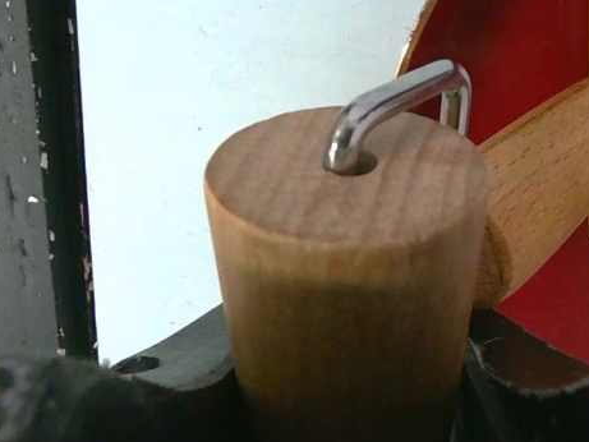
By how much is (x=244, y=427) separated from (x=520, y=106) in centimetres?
15.3

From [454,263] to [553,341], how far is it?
0.182 m

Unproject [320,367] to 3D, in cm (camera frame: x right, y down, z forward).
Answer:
(0.4, 1.9, 7.1)

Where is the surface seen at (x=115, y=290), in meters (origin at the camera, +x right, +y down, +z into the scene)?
(-0.082, 0.032, 0.268)

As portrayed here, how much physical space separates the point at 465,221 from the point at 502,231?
4.7cm

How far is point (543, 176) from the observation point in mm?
120

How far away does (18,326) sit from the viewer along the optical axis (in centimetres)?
28.9

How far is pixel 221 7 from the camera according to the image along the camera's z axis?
0.657ft

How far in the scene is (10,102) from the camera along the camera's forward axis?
23.6cm

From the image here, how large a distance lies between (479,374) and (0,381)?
0.056 m

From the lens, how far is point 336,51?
0.196 m

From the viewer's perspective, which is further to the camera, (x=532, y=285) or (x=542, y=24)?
(x=532, y=285)

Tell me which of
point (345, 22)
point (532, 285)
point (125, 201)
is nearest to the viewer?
point (345, 22)

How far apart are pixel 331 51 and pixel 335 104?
0.019m

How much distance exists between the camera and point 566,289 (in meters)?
0.209

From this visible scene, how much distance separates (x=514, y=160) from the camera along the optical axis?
0.120m

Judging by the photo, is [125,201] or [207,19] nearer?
[207,19]

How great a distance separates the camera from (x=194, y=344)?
0.282 feet

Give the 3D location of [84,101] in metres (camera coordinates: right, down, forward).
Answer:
(-0.084, -0.049, 0.230)

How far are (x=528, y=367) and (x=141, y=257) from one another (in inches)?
8.29

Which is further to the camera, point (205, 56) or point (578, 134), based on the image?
point (205, 56)

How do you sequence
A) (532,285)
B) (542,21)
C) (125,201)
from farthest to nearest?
(125,201) → (532,285) → (542,21)

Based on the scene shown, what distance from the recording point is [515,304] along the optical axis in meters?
0.217
